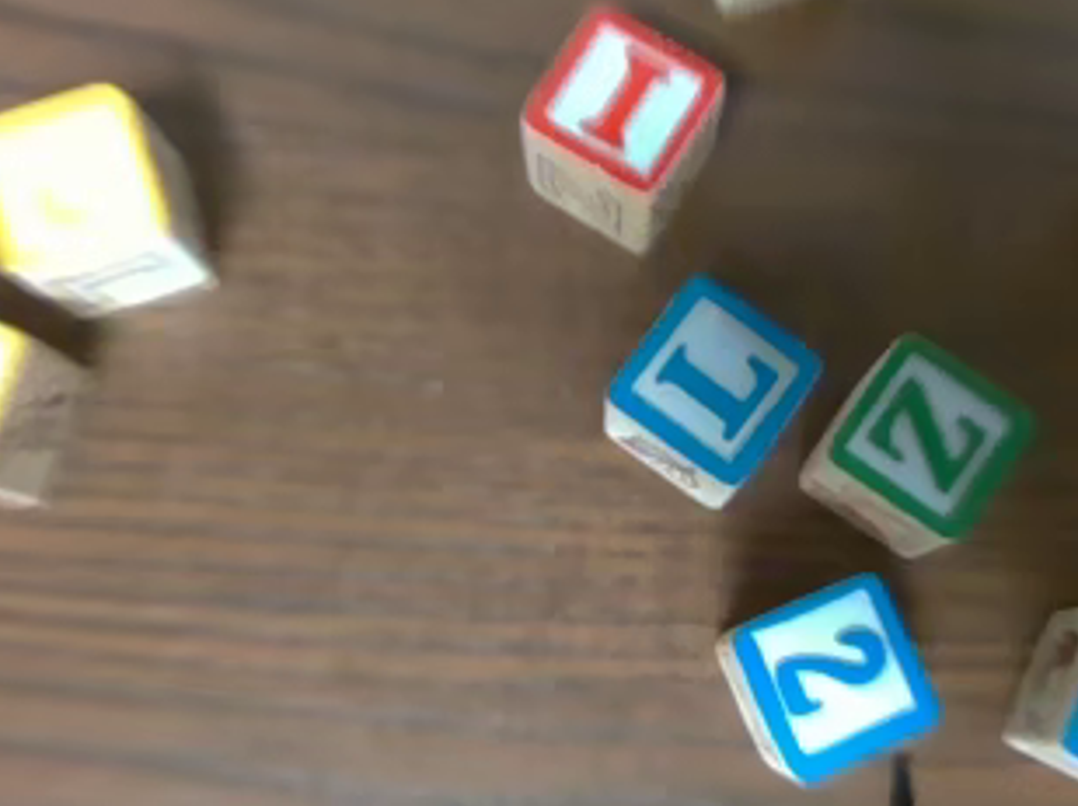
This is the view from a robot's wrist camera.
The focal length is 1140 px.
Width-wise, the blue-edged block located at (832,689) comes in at 32 mm.
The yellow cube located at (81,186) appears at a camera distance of 206 mm.
